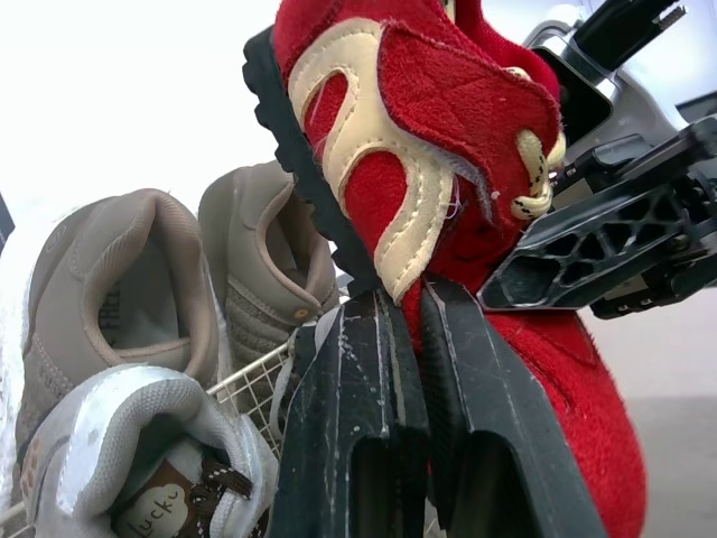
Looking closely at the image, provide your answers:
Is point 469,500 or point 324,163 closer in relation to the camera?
point 469,500

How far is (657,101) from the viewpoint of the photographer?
14.3 cm

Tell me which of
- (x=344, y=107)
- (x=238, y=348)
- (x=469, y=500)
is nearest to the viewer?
(x=469, y=500)

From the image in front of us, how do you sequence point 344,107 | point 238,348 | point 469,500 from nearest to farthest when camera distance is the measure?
1. point 469,500
2. point 344,107
3. point 238,348

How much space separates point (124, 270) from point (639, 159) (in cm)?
20.2

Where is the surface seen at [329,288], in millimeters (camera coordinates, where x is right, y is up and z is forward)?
(-20, -13, 280)

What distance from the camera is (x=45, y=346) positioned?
0.177 metres

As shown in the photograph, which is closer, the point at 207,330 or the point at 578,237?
the point at 578,237

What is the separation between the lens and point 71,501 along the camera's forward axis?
119 mm

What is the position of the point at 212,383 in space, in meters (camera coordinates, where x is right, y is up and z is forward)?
(-0.077, -0.059, 0.226)

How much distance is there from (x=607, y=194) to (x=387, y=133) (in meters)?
0.068

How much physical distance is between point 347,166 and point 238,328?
0.595 ft

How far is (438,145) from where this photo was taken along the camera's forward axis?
0.079 metres

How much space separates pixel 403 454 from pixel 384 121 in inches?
2.34

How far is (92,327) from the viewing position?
182 millimetres

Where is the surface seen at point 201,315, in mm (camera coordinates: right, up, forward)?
(-82, -24, 226)

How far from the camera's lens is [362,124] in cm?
8.9

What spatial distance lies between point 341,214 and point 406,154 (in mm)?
29

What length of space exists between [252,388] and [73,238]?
11.4 centimetres

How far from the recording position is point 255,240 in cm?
24.8

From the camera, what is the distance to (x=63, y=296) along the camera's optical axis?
18.0 centimetres

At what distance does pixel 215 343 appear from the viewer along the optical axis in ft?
0.757
